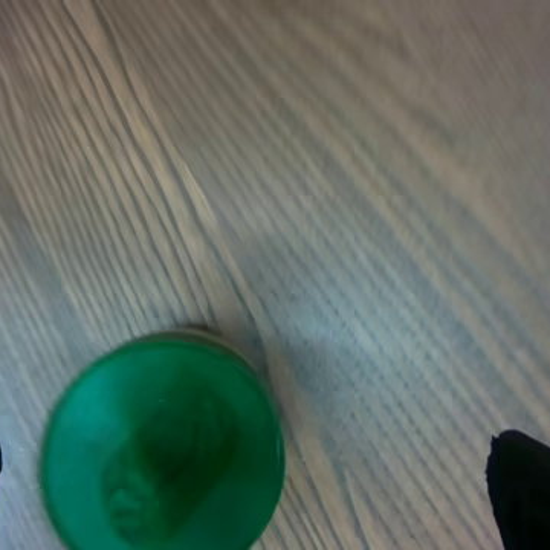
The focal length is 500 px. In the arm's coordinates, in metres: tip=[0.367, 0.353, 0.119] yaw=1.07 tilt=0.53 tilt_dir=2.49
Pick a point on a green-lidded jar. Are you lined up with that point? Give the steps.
Green-lidded jar: pixel (162, 457)
Going straight down, the gripper lands at: (239, 417)
Gap right in the picture ≈ -0.019 m
Gap up in the picture ≈ -0.011 m
Picture right, in the arm's axes = (cos(yaw), sin(yaw)) = (cos(1.07), sin(1.07)) = (0.480, 0.877)
Picture up, in the arm's axes = (-sin(yaw), cos(yaw)) = (-0.877, 0.480)
Move = gap right × picture right + gap up × picture up = -0.019 × (0.480, 0.877) + (-0.011) × (-0.877, 0.480) = (0.001, -0.022) m
New position = tip + move = (0.367, 0.353) + (0.001, -0.022) = (0.368, 0.331) m
Length of the move = √(0.001² + (-0.022)²) = 0.022 m
Lined up (within 0.02 m)? 0.022 ≥ 0.02, so no
